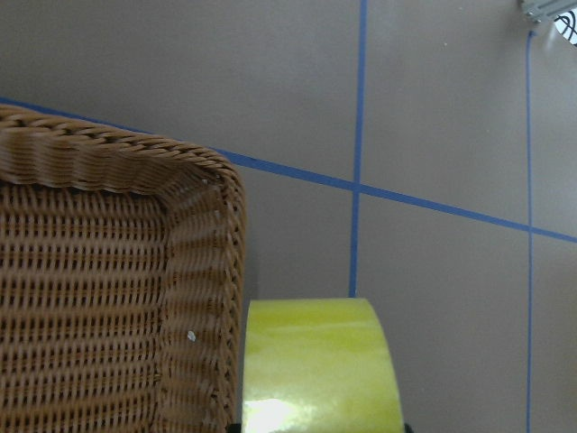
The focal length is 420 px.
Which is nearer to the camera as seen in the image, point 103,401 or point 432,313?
point 103,401

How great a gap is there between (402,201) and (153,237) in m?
0.314

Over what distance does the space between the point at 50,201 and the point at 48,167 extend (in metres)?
0.029

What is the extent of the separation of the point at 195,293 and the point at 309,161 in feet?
0.632

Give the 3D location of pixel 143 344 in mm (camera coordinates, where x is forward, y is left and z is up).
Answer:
(313, 108, -94)

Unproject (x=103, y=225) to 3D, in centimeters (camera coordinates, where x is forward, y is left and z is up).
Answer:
(30.0, 13.3, -0.5)

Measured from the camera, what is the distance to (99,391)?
0.292 meters

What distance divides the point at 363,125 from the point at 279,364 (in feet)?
1.300

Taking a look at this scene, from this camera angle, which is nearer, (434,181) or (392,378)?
(392,378)

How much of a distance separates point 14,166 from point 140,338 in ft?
0.478

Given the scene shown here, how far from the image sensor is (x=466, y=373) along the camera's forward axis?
57.1cm

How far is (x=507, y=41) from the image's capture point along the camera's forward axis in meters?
0.688

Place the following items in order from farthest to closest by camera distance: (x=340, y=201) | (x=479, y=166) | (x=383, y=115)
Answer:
1. (x=479, y=166)
2. (x=383, y=115)
3. (x=340, y=201)

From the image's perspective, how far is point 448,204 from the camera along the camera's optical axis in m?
0.569

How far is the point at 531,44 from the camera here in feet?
2.421

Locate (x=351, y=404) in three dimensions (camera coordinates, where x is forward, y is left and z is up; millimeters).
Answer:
(122, -18, -54)

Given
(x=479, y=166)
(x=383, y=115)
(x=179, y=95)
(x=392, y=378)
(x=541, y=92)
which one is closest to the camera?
(x=392, y=378)

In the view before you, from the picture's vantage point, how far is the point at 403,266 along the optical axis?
0.510m

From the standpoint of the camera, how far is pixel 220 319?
0.974ft

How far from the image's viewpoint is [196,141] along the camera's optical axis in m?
0.364

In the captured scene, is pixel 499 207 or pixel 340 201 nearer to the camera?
pixel 340 201

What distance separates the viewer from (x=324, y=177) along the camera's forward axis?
1.461ft

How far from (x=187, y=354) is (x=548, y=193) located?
705 mm
